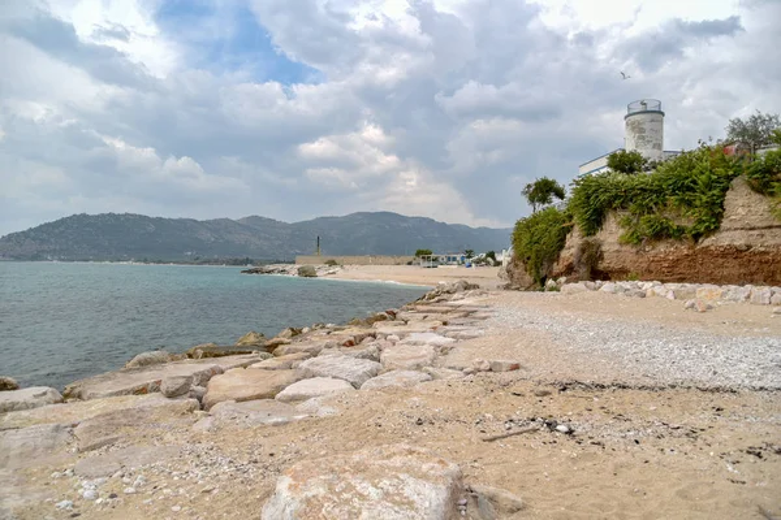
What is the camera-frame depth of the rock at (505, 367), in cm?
491.0
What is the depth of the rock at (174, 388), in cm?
456.6
